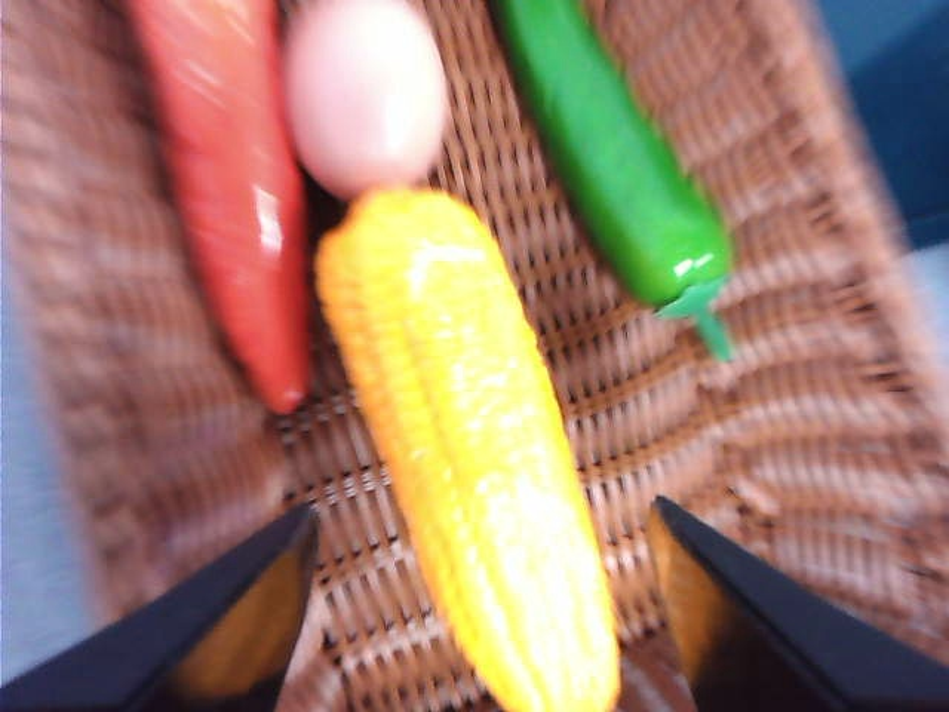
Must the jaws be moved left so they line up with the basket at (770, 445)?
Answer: nope
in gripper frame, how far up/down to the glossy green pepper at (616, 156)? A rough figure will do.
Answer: up 6 cm
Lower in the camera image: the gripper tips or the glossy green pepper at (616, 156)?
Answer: the gripper tips
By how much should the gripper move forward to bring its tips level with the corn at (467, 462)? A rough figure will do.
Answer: ~3 cm
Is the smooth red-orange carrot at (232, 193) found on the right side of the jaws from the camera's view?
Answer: nope
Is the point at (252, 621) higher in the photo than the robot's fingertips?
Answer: nope
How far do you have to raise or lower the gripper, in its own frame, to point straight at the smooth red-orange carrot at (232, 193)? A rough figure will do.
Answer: up 5 cm
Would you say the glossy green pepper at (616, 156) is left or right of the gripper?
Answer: right
